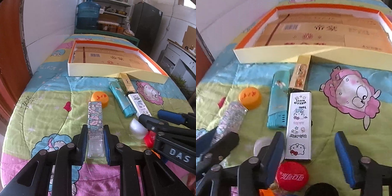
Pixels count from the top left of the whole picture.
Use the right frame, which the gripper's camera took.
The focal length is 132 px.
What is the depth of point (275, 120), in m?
0.14
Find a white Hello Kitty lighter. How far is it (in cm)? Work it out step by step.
Position in the image: (299, 124)
Edges: (286, 126), (311, 126)
Span in pixels = 311 - 286 = 25 px
Real span ≈ 2.5 cm
Depth = focal length * real span / span in pixels = 132 * 2.5 / 25 = 13.2 cm
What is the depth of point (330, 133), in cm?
13.4
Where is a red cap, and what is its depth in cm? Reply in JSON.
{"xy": [292, 175], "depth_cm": 10.2}
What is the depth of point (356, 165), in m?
0.07
